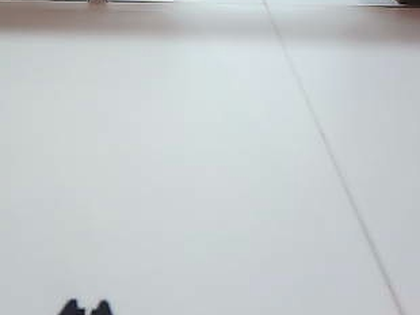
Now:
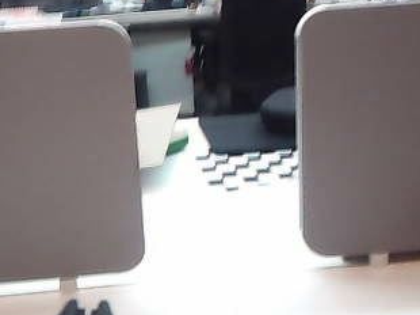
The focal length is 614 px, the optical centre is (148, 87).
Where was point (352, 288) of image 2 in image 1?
[408, 22]
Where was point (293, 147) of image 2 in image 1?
out of view
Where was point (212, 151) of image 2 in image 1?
out of view
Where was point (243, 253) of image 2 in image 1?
out of view
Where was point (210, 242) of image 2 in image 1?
out of view
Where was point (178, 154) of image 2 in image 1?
out of view
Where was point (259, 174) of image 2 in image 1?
out of view
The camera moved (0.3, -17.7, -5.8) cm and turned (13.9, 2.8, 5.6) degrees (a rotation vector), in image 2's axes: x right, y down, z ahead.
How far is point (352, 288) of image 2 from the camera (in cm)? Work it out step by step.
Match in image 1: (408, 22)
Lens distortion: small
Without the rotation = (408, 22) rotated by (-13.9, -2.8, -5.6) degrees = (373, 148)
Disparity in y = 148 - 288 = -140 px
Pixels from centre = 148 - 87 = 61 px
Depth = (focal length · move down - pixels from centre · move ahead) / disparity = (614 · (-17.7) - 61 · (-5.8)) / (-140) = (-10867.8 - (-353.8)) / (-140) = -10514 / (-140) = 75.1 cm
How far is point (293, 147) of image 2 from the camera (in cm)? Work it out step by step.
Match in image 1: out of view, so can't triangulate
Estimated depth ≈ 127.3 cm
